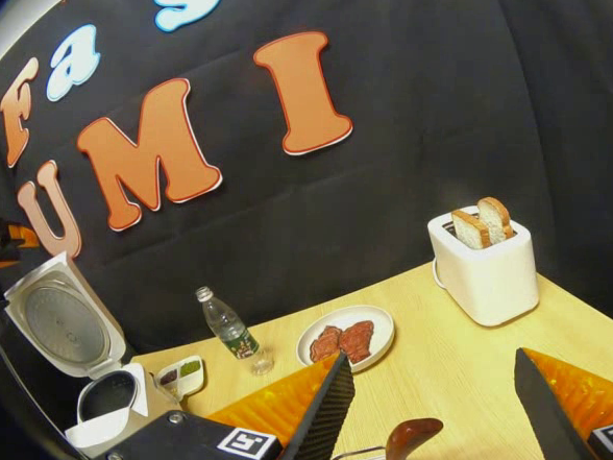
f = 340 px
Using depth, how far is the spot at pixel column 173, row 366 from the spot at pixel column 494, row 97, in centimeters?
114.2 centimeters
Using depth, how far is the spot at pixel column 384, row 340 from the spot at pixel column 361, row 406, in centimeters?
15.1 centimeters
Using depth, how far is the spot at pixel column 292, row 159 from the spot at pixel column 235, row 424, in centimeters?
69.5 centimeters
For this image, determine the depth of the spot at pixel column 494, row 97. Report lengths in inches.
26.8 inches
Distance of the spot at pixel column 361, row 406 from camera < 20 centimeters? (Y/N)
N
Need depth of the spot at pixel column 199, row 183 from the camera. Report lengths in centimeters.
75.6 centimeters
